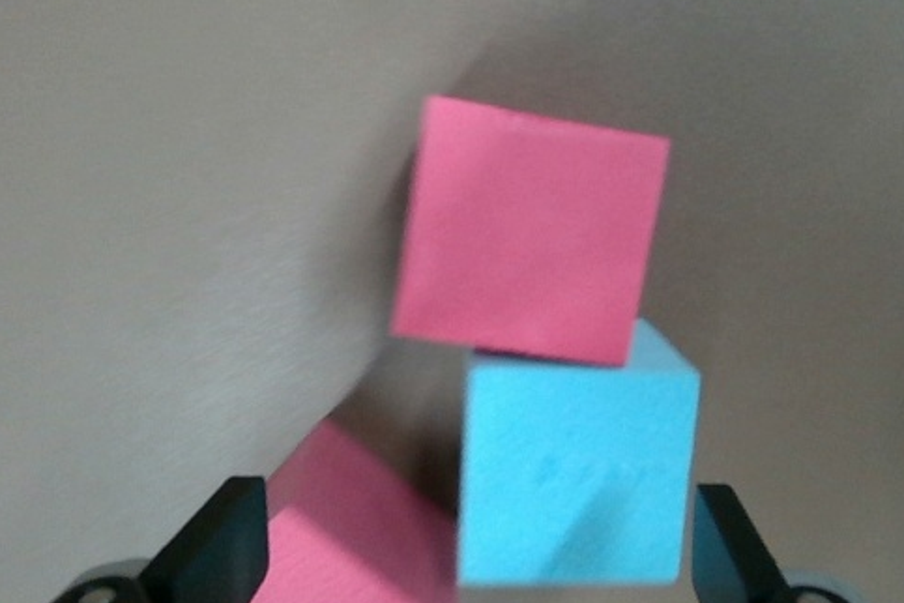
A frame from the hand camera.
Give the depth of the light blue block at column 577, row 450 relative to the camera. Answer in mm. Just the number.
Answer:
184
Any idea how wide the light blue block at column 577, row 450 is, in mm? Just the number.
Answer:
58
